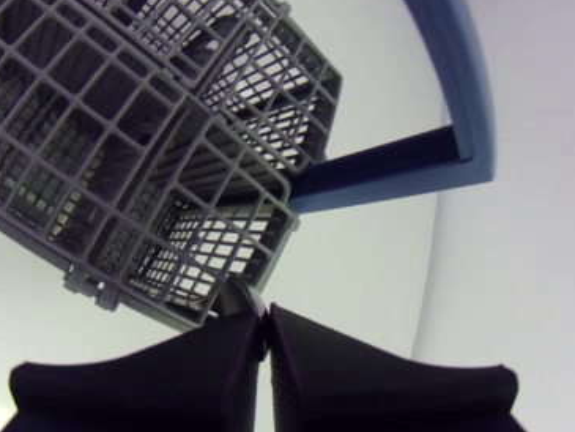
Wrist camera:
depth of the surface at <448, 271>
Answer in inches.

19.4 inches.

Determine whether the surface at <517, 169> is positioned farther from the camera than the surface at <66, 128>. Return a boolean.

True

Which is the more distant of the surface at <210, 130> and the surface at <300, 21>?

The surface at <300, 21>.

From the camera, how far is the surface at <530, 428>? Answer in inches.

12.5 inches.

